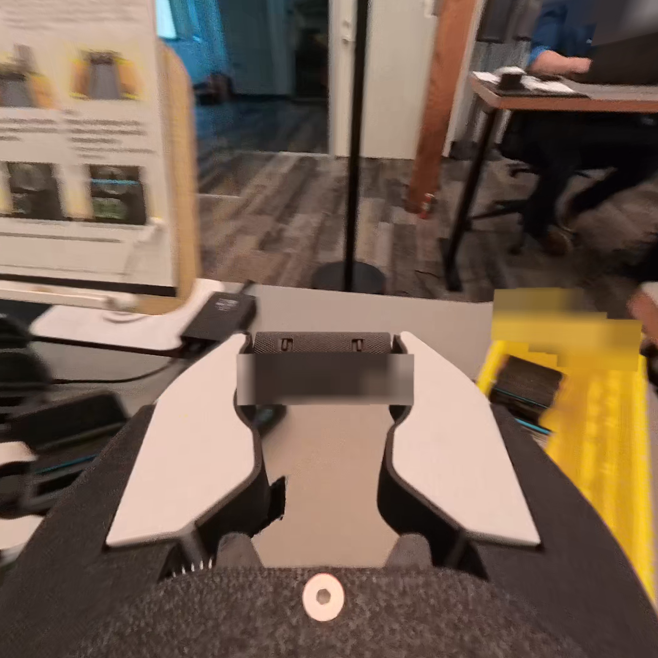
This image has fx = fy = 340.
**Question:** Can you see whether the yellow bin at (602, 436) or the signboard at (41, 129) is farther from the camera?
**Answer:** I'd go with the signboard.

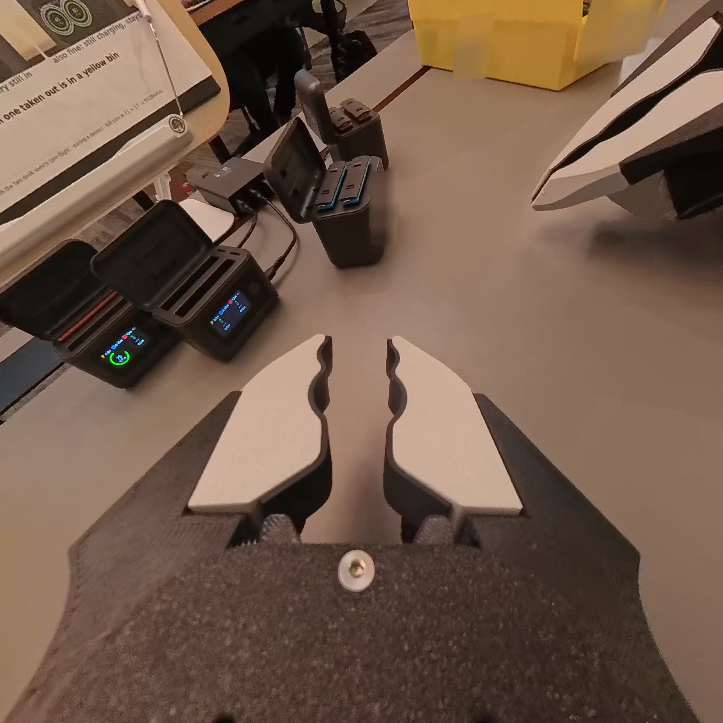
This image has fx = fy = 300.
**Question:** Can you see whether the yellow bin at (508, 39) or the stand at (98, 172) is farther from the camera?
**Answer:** I'd go with the yellow bin.

